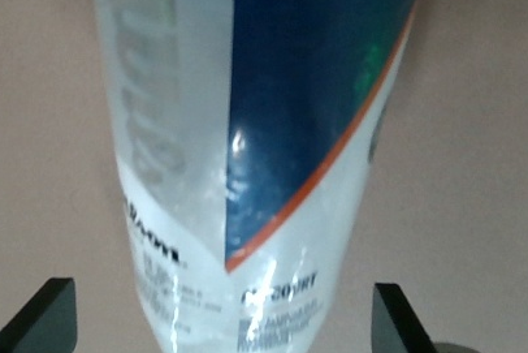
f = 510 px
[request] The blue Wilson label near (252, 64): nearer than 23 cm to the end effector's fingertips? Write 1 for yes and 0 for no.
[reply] 1
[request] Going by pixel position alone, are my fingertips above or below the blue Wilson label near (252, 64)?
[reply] below
